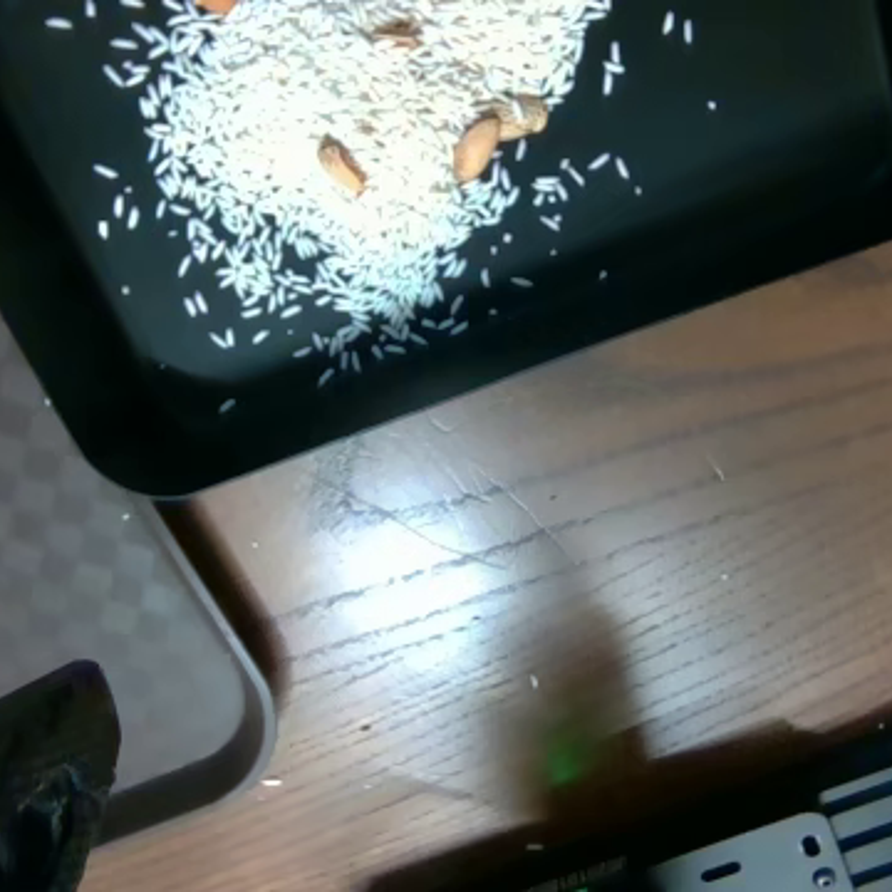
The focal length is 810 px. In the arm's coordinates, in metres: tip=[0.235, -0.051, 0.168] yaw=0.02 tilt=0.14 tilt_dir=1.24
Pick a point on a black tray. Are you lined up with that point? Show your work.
Black tray: pixel (846, 147)
Where the gripper would land: (476, 387)
Gap right in the picture ≈ 0.115 m
Gap up in the picture ≈ 0.078 m
Picture right, in the arm's axes = (cos(yaw), sin(yaw)) = (cos(0.02), sin(0.02)) = (1.000, 0.020)
Picture up, in the arm's axes = (-sin(yaw), cos(yaw)) = (-0.020, 1.000)
Move = gap right × picture right + gap up × picture up = 0.115 × (1.000, 0.020) + 0.078 × (-0.020, 1.000) = (0.113, 0.080) m
Target = tip + move = (0.235, -0.051) + (0.113, 0.080) = (0.348, 0.029) m
Length of the move = √(0.113² + 0.080²) = 0.138 m
Lined up (within 0.02 m)? 0.138 ≥ 0.02, so no
